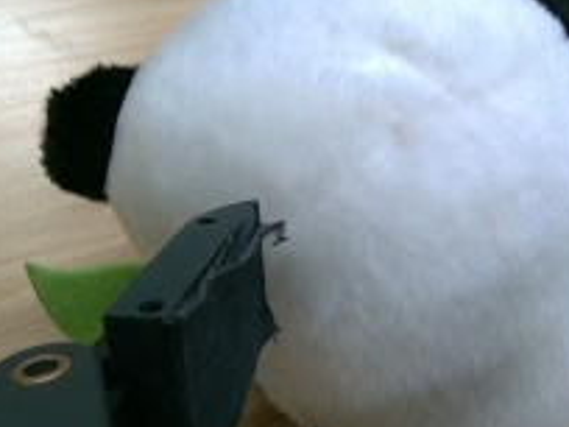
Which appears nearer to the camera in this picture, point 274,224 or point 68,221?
point 274,224

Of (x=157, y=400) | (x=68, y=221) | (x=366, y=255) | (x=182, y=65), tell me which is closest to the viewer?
(x=157, y=400)

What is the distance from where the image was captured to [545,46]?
5.24 inches

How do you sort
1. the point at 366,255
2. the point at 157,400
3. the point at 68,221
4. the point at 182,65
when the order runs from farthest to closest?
the point at 68,221
the point at 182,65
the point at 366,255
the point at 157,400

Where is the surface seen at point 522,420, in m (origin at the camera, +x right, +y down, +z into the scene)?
(0.050, 0.043, 0.118)

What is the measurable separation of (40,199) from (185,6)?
0.140 metres

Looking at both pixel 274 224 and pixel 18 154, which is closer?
pixel 274 224

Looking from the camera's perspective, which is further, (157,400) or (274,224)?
(274,224)

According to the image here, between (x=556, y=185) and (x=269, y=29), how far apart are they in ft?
0.220

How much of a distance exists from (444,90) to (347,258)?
40 millimetres

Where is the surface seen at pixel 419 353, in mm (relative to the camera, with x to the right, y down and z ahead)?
(26, 26, 111)

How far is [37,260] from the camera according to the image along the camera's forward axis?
0.656ft

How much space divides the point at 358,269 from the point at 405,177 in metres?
0.019

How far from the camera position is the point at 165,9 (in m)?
0.307

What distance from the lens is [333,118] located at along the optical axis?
0.113 meters

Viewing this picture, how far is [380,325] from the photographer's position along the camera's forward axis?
0.111 metres

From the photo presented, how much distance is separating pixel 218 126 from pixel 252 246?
0.034m

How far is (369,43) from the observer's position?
12.3 centimetres

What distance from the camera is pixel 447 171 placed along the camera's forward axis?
11.1cm

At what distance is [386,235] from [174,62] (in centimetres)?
5.8

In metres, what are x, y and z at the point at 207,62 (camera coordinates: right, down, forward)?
(-0.014, -0.030, 0.127)

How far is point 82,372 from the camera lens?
7.3cm

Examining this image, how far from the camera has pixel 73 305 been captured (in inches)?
6.80
